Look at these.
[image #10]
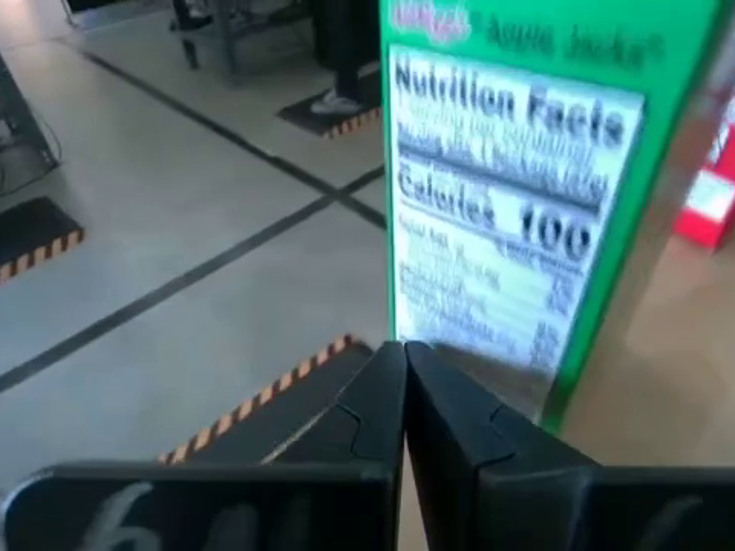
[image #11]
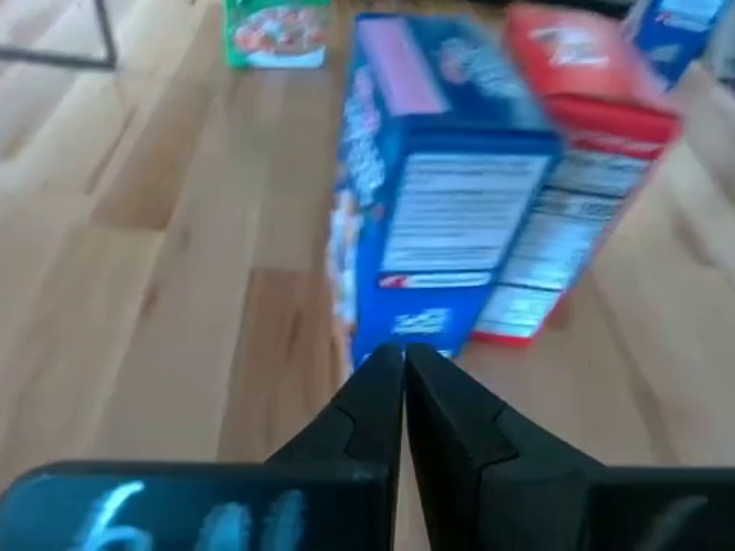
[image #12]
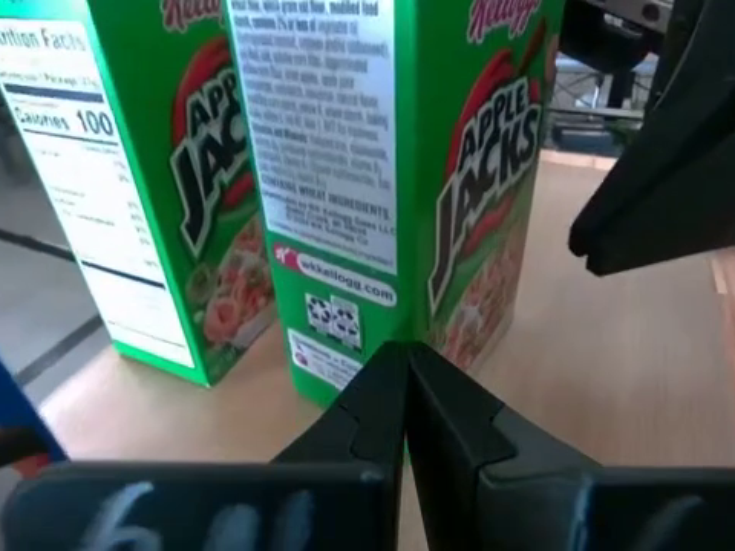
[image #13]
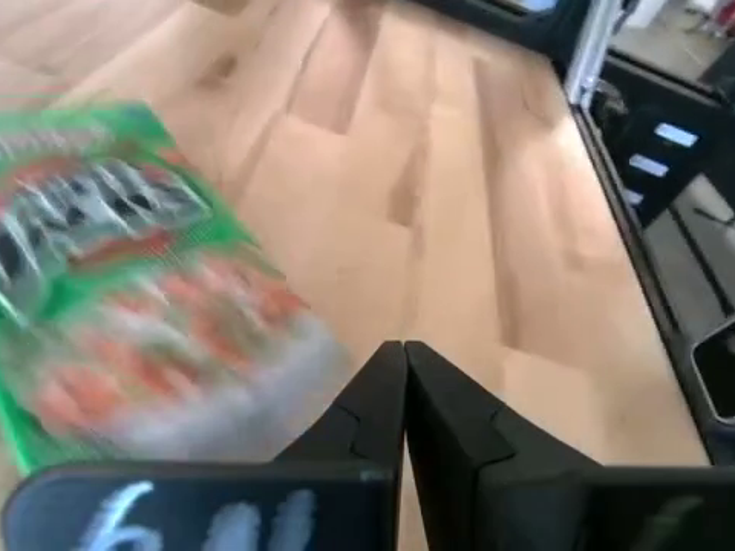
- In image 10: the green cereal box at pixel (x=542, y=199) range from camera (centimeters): 7.6
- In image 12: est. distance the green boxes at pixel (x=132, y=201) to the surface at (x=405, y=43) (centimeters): 8.1
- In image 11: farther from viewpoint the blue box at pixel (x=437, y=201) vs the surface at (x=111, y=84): surface at (x=111, y=84)
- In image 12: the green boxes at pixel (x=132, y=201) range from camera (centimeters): 12.2
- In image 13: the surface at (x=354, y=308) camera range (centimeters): 20.1
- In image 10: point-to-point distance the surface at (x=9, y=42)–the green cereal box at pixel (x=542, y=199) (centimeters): 480.4
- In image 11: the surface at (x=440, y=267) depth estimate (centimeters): 15.2
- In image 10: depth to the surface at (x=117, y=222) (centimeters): 197.7
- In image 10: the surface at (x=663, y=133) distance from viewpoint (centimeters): 6.2
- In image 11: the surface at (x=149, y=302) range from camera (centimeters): 22.1
